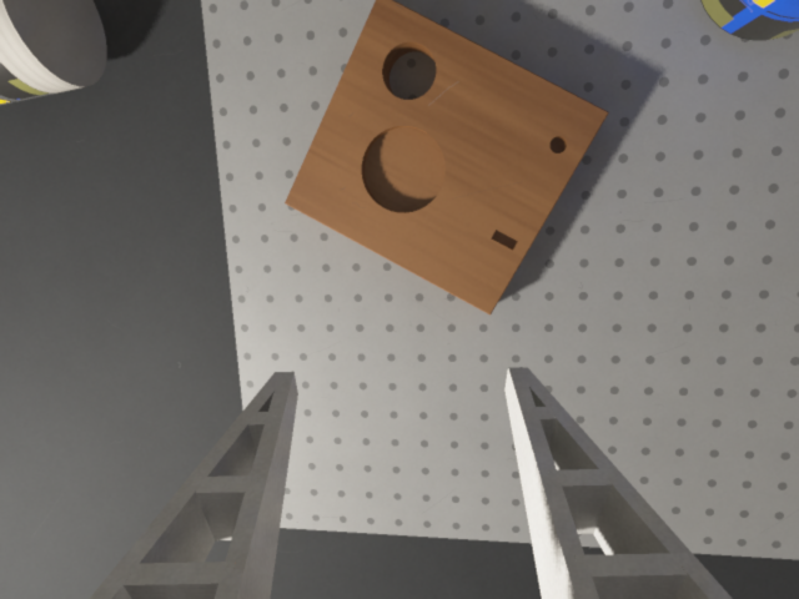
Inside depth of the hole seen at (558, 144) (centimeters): 0.6
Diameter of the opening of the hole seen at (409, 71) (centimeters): 2.3
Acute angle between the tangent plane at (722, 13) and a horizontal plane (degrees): 90
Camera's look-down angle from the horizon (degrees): 75
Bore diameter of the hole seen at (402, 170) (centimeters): 3.6
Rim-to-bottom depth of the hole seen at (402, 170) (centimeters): 0.7
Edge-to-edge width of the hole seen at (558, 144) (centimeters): 0.7
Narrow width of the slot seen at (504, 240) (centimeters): 0.4
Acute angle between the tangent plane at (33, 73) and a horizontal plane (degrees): 61
